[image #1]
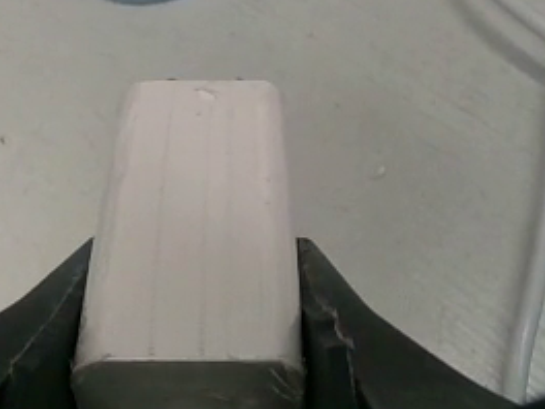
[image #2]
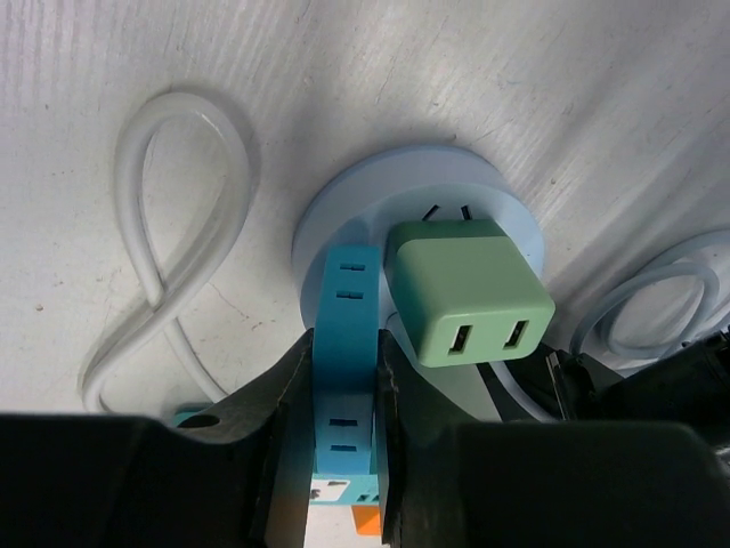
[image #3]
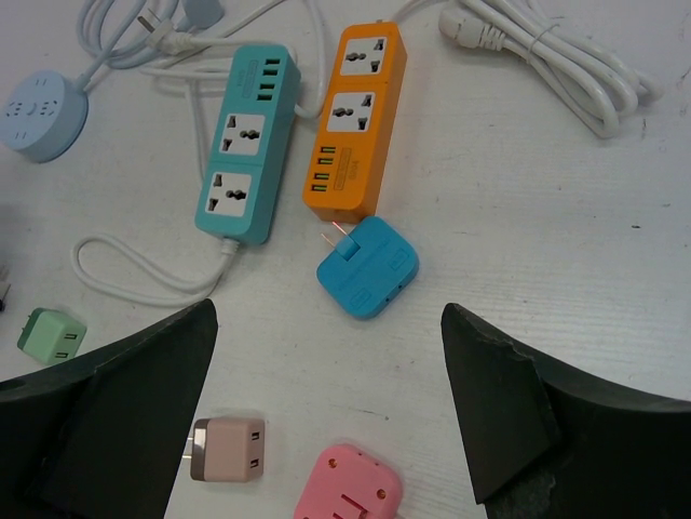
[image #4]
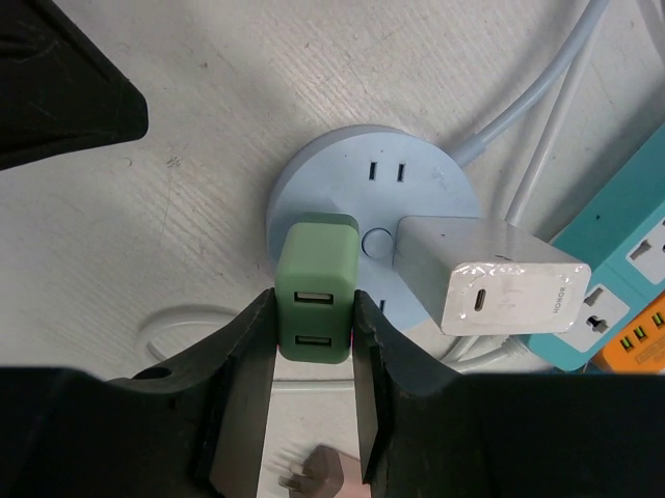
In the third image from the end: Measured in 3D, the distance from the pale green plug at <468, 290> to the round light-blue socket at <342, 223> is 5.0 cm.
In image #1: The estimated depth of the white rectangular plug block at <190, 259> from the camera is 10.8 cm.
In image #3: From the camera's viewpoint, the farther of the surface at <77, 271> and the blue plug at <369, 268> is the surface at <77, 271>.
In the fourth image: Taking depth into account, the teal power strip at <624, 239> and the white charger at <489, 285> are 9.7 cm apart.
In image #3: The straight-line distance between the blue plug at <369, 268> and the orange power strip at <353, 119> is 11.4 cm.
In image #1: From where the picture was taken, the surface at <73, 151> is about 35.4 cm away.
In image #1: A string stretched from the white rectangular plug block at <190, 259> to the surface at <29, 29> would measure 30.4 cm.
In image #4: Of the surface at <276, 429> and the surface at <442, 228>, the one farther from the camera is the surface at <276, 429>.
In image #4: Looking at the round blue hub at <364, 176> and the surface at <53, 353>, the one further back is the surface at <53, 353>.
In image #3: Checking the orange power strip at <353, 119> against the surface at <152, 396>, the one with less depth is the surface at <152, 396>.
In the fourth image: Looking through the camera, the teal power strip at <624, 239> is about 18.7 cm away.
